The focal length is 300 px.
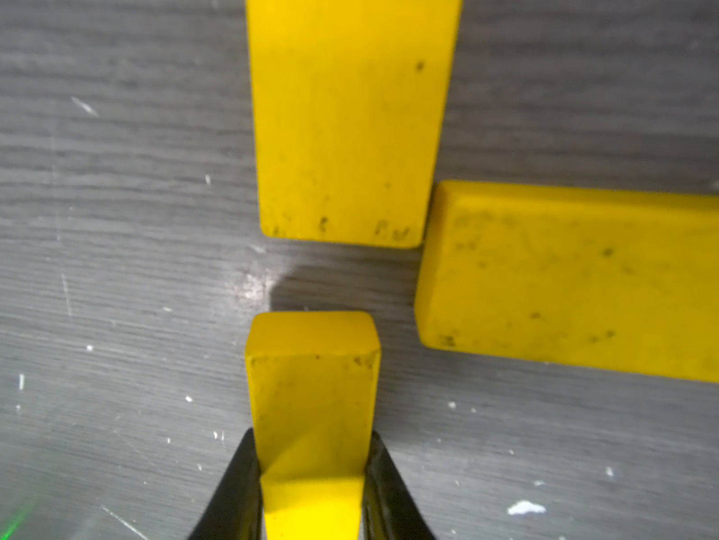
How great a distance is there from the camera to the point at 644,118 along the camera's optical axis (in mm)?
58

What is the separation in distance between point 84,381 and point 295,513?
0.085 m

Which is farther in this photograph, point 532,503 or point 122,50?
point 532,503

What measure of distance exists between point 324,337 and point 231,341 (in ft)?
0.109

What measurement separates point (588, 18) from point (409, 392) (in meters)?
0.081

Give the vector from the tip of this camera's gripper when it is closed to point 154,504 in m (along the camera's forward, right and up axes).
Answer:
(0.032, -0.083, -0.048)

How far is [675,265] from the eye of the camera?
55 millimetres

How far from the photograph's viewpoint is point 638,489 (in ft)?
0.316

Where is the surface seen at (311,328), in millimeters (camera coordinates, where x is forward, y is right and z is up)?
(71, -12, -13)

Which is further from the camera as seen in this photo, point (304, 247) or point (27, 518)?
point (27, 518)

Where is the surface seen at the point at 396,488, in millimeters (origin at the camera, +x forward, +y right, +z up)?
(77, 9, -51)

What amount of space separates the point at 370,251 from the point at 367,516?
6.8 centimetres

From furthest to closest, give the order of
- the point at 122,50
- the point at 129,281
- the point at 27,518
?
the point at 27,518
the point at 129,281
the point at 122,50

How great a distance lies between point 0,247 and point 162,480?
10.0 cm

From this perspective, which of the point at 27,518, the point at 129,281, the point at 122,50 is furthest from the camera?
the point at 27,518

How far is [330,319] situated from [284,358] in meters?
0.015

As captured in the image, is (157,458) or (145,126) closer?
(145,126)

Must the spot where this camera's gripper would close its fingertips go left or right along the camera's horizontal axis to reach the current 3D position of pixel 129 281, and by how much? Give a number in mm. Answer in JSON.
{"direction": "left", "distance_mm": 55}

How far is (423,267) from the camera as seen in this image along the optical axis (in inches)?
2.64

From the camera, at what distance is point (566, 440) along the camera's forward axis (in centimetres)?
9.1

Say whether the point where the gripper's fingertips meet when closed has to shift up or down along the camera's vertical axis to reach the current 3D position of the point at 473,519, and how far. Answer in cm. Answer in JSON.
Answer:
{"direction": "down", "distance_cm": 3.0}

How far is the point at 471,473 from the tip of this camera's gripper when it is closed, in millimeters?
46

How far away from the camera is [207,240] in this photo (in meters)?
0.072

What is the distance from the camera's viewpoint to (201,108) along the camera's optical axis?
5.9cm

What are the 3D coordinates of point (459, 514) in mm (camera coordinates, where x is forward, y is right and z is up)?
(109, 34, -79)

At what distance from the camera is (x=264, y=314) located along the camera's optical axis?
7.4cm

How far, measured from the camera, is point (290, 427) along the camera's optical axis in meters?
0.073
